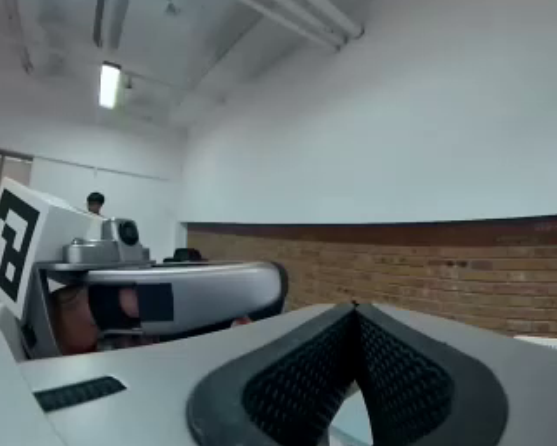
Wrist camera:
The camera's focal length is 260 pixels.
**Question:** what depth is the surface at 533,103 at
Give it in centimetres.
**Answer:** 68.8 cm.

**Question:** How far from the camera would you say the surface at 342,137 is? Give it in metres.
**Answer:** 1.605 m.

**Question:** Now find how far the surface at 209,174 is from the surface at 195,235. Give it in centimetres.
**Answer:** 107.0 cm.

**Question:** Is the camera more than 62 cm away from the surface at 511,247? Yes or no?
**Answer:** Yes.

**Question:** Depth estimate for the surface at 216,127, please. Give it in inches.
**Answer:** 133.0 in.

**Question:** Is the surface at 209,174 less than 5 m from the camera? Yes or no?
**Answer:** Yes.

